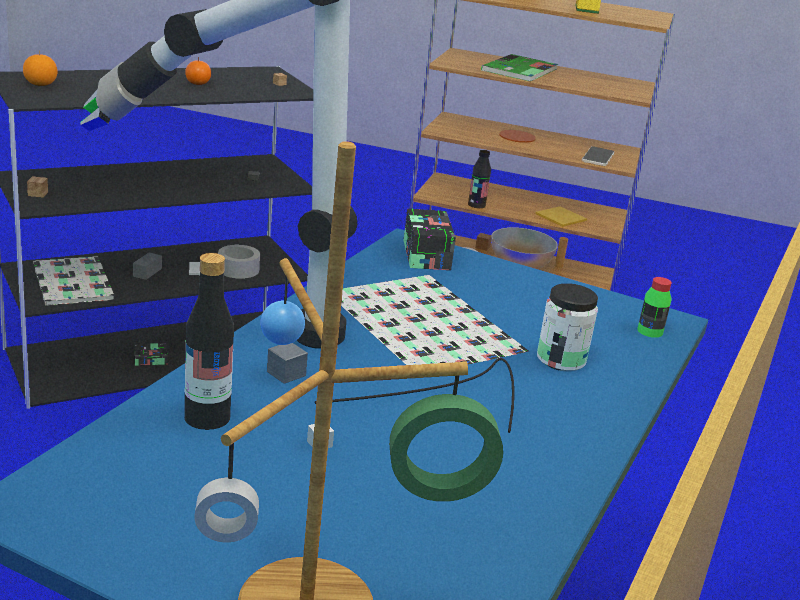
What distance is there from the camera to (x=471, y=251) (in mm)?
1973

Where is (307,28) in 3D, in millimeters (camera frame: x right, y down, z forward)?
(-403, -1183, 4495)

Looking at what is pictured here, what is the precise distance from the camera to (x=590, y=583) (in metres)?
2.129

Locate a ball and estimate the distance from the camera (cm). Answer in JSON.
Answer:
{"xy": [282, 322], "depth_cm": 97.9}

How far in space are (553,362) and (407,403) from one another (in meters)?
0.262

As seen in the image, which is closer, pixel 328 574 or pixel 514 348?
pixel 328 574

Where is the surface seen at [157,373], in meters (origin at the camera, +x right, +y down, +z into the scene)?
(-0.628, 0.190, 2.673)

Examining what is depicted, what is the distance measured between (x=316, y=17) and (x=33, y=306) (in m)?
1.334

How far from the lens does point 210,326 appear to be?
50.32 inches

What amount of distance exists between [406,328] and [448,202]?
1326mm

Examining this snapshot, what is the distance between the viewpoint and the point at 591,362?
1621 millimetres

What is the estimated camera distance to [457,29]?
4314 millimetres

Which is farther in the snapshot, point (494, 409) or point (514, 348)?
point (514, 348)

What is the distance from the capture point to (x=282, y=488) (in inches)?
49.03

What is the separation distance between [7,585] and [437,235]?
1.043m

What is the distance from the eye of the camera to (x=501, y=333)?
1.677 m

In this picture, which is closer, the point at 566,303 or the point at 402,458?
the point at 402,458

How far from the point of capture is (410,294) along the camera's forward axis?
1.771 metres
